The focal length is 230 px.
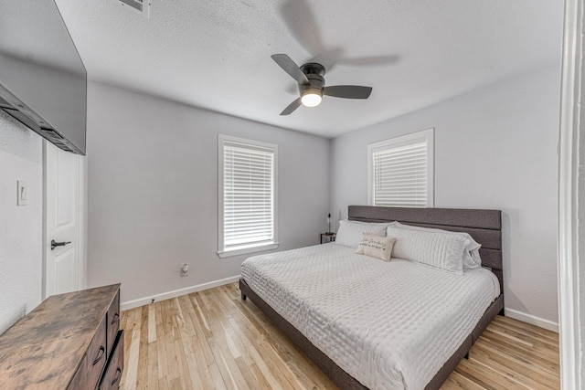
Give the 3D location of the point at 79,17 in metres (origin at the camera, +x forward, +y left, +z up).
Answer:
(1.57, 1.47, 1.22)

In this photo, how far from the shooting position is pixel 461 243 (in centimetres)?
228

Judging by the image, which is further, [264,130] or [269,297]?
[264,130]

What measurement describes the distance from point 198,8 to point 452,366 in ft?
9.47

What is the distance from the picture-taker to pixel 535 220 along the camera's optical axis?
2205 millimetres

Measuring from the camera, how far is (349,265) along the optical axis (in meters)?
2.44

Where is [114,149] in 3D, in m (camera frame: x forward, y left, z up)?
(2.46, 1.92, 0.49)

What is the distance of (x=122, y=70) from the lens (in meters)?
2.17

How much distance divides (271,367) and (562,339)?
1.83m

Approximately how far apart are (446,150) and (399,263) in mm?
1531

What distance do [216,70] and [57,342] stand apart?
7.16ft

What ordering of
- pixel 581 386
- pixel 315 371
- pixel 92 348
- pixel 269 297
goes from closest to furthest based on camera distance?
1. pixel 581 386
2. pixel 92 348
3. pixel 315 371
4. pixel 269 297

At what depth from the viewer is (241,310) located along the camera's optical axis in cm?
249

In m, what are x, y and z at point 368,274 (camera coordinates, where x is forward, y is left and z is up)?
(2.18, -0.73, -0.76)

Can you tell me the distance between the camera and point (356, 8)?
1.50 meters

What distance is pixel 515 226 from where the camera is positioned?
7.59 ft

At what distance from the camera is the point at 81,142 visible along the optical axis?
63.7 inches

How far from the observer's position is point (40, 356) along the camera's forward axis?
2.81 feet

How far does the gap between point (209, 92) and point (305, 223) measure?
2.56 m

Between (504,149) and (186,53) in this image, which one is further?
(504,149)

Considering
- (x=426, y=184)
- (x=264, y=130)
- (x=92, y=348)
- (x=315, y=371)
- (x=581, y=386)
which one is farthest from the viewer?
(x=264, y=130)

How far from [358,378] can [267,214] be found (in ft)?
8.70

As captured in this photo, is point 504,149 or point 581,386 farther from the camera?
point 504,149
